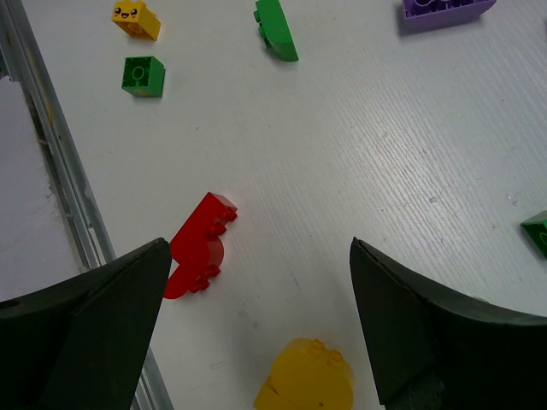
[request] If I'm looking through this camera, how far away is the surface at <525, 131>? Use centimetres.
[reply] 24.9 cm.
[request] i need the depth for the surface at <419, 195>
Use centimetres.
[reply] 26.5 cm.
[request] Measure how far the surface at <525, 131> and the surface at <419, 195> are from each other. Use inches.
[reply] 3.5 in.
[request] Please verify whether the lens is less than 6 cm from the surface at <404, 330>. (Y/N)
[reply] N.
